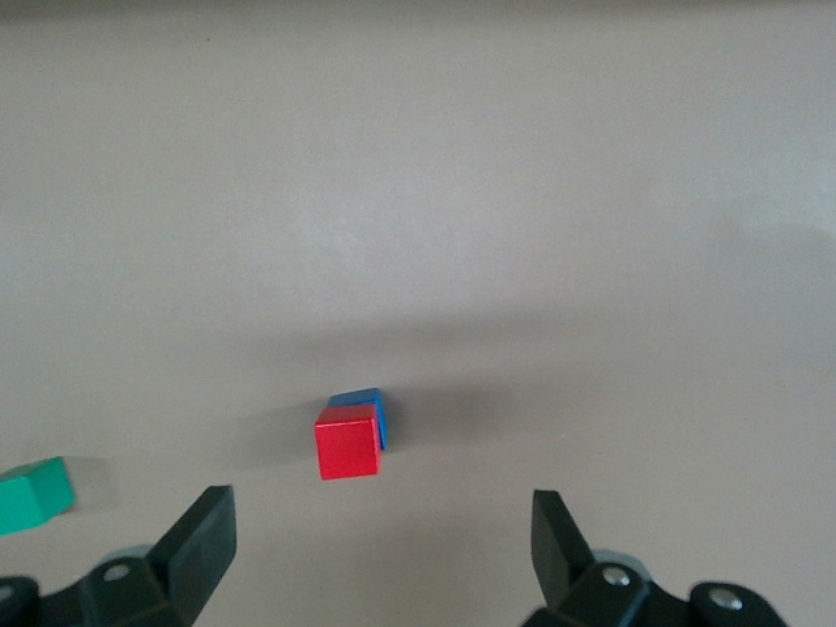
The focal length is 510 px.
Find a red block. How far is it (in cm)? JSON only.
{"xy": [344, 430], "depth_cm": 41.3}
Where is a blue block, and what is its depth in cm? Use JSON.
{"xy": [363, 397], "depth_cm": 48.4}
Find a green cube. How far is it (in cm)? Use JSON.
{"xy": [35, 490], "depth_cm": 45.7}
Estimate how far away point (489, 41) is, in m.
0.48
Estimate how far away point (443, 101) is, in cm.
48.7
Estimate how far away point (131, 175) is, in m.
0.48
